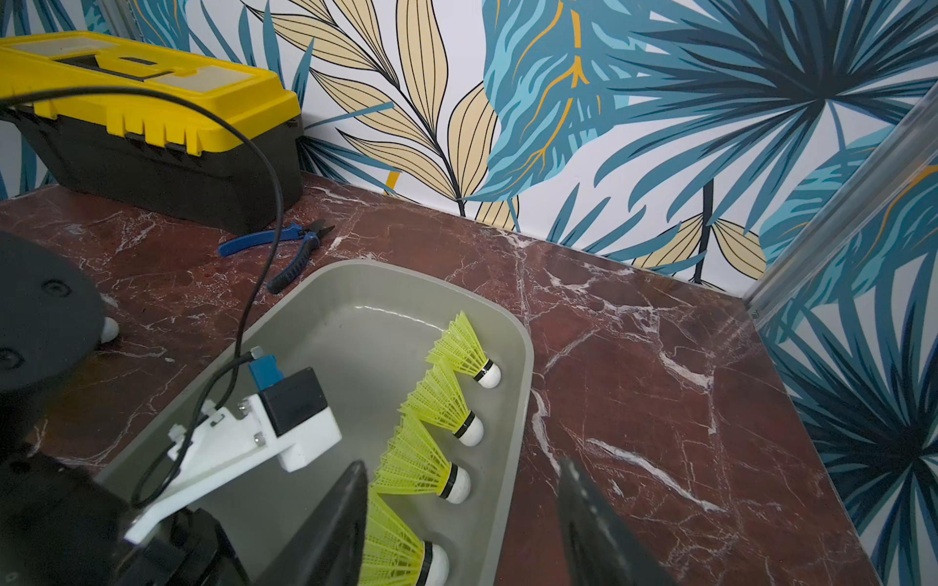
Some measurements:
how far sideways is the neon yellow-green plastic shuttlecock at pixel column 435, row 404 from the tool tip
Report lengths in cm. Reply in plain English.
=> The lateral move that lines the hand up with the neon yellow-green plastic shuttlecock at pixel column 435, row 404 is 2.6 cm left.
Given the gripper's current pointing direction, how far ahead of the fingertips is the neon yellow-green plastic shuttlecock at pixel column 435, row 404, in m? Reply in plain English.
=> Along the gripper's pointing direction, the neon yellow-green plastic shuttlecock at pixel column 435, row 404 lies ahead of the fingertips by 0.161 m.
